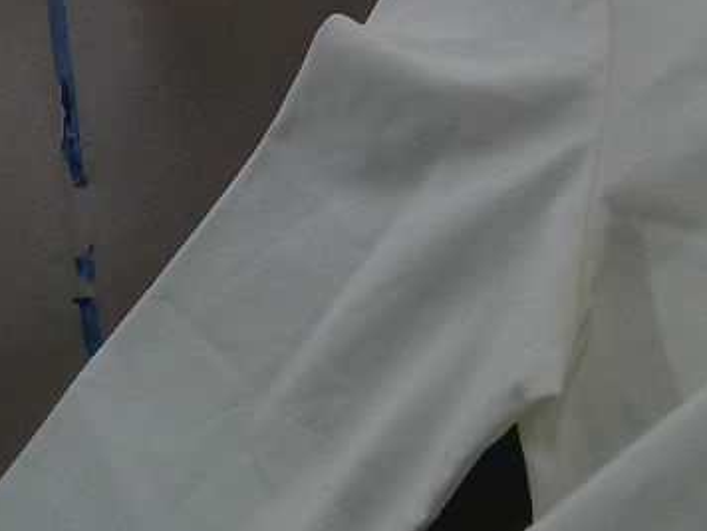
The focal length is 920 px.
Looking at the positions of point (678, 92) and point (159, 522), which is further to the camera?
point (159, 522)

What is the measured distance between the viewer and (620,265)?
0.29 meters

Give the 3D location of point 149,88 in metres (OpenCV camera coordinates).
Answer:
(-0.087, -0.076, 0.387)

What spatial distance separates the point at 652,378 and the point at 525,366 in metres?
0.04

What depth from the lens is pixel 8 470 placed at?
390mm

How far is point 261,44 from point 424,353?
5.60 inches

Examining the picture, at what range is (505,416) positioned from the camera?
0.921 feet

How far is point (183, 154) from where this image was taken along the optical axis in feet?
1.23

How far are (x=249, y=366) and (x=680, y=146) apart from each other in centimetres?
16.8

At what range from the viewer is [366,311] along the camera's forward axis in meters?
0.32

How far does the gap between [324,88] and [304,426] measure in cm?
12.4

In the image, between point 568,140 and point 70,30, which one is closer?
point 568,140

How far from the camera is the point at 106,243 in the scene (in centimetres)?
38.5

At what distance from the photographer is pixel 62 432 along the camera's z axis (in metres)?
0.38

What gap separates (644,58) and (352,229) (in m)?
0.11

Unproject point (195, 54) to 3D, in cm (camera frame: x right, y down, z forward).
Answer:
(-6.6, -8.8, 37.8)

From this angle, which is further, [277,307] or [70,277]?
[70,277]

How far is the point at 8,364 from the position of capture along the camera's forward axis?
400 mm

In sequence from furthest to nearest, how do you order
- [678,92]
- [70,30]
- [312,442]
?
1. [70,30]
2. [312,442]
3. [678,92]

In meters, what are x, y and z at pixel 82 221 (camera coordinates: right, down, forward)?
(-0.118, -0.019, 0.393)

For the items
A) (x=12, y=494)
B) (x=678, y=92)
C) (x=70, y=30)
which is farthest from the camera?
(x=70, y=30)

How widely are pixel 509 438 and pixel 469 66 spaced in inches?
4.95

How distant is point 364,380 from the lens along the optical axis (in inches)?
12.60
